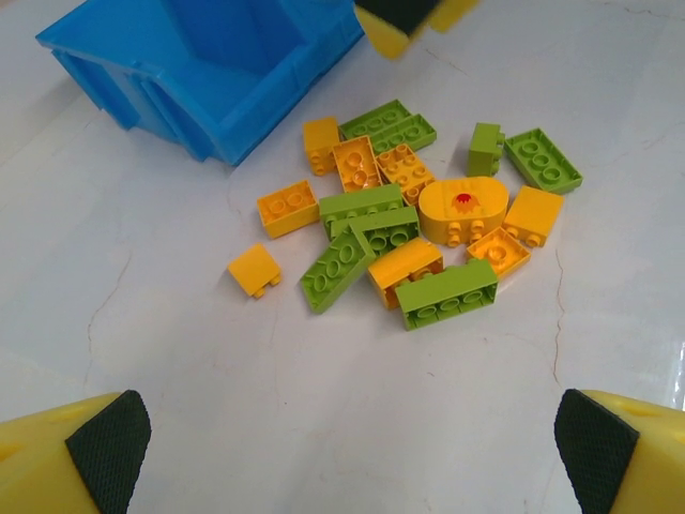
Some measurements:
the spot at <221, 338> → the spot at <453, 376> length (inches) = 7
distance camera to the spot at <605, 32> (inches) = 16
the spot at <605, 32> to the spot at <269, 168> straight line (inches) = 14
